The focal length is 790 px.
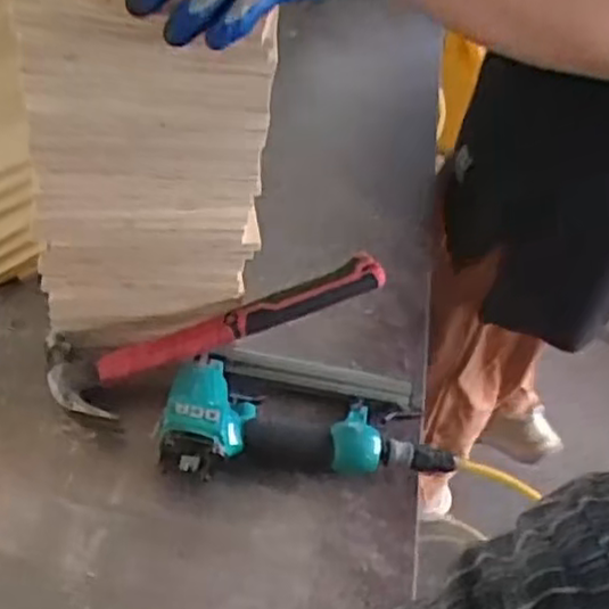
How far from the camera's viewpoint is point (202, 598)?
2.027 ft

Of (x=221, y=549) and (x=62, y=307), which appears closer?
(x=221, y=549)

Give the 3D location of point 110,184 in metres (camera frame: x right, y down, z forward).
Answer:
(-0.160, -0.098, 0.652)

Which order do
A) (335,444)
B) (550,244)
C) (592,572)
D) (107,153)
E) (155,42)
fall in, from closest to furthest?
1. (592,572)
2. (155,42)
3. (107,153)
4. (335,444)
5. (550,244)

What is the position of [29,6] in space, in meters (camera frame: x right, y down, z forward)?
(-0.201, -0.216, 0.582)

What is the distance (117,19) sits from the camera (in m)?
0.572

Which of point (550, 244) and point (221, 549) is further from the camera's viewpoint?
point (550, 244)

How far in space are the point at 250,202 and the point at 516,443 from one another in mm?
1095

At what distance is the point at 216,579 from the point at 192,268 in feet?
0.916

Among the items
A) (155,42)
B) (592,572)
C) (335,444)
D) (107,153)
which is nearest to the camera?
(592,572)

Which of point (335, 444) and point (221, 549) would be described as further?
point (335, 444)

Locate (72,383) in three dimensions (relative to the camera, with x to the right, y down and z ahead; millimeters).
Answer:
(-213, 71, 708)

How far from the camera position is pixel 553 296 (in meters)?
1.064

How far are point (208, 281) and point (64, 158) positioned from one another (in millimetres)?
182

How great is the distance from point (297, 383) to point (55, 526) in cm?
26.5

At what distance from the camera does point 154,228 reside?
0.689 meters

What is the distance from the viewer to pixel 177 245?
2.315 ft

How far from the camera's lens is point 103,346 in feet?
2.552

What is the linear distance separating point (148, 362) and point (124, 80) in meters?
0.264

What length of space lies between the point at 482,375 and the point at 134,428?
2.200 ft

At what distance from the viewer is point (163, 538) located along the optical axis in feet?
2.110

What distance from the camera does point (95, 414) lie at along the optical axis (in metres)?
0.688

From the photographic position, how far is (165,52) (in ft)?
1.876
